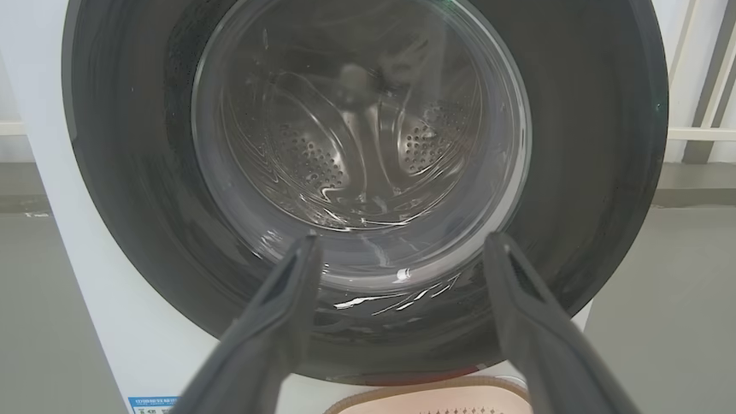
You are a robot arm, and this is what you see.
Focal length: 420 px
The image puts pixel column 502, row 215 at a depth of 40.0cm.
The image puts the door at column 137, row 94 at a depth of 33.9cm.
The image puts pixel column 334, row 289 at a depth of 44.4cm.
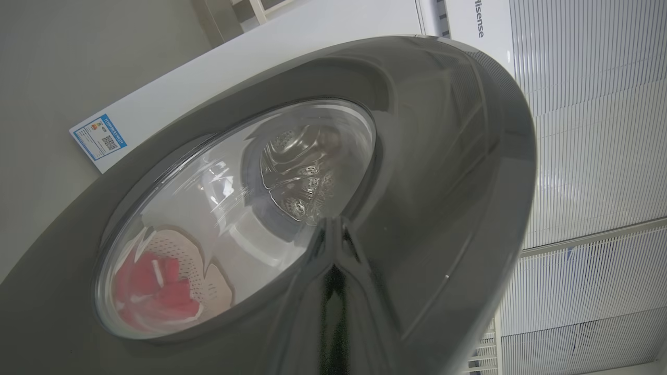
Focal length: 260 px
The image puts pixel column 75, row 183 at a depth of 49.6cm.
The image puts the blue label at column 98, row 138 at a depth of 47.3cm.
The image puts pixel column 128, row 119 at a depth of 44.9cm.
